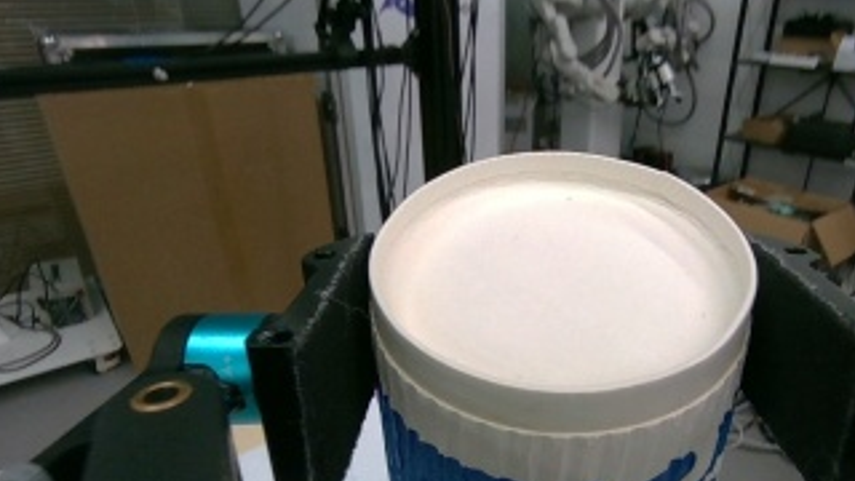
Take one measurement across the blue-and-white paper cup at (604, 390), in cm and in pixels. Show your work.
Physical size ≈ 5.3 cm
Edge pixels: (383, 390), (733, 390)
Size in the image = 733 - 383 = 350 px
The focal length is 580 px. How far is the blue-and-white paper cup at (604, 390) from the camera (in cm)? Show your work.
Distance from the camera = focal length * physical size / size in the image = 580 * 5.3 / 350 = 8.8 cm
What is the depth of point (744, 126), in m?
2.984
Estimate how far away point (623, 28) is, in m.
2.728
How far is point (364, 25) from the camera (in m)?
1.315
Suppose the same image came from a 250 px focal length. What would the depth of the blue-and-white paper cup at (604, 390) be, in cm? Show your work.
Distance from the camera = focal length * physical size / size in the image = 250 * 5.3 / 350 = 3.8 cm
